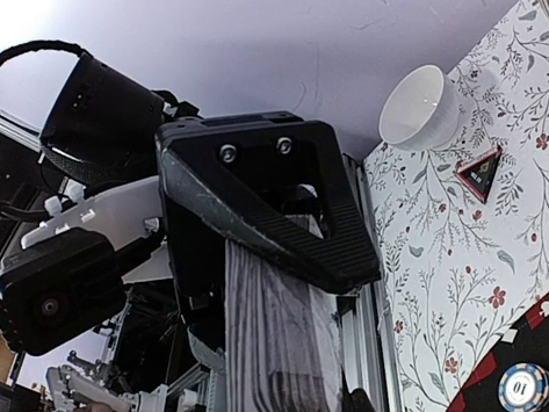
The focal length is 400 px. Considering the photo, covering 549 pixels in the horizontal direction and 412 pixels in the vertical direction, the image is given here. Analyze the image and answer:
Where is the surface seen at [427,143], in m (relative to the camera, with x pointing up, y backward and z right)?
(0.075, -0.445, 0.182)

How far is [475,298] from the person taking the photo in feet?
1.096

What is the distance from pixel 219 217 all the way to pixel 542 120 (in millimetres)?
374

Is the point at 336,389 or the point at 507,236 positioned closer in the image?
the point at 336,389

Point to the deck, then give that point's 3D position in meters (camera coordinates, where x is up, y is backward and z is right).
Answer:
[287,392], at (-0.038, -0.075, 0.002)

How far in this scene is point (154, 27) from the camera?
1.907 ft

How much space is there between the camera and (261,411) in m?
0.071

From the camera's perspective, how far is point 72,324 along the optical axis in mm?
137

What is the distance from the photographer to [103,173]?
21.0 centimetres

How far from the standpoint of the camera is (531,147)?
339 millimetres

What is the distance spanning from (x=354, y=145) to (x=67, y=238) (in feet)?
2.038

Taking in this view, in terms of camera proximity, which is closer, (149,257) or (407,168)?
(149,257)

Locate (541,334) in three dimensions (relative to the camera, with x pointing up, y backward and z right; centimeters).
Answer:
(-10.4, -25.3, 21.0)

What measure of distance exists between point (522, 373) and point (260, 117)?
0.266 m

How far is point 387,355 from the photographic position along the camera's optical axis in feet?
1.328

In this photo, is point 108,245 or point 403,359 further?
point 403,359

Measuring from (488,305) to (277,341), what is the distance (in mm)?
308

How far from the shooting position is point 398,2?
0.519m
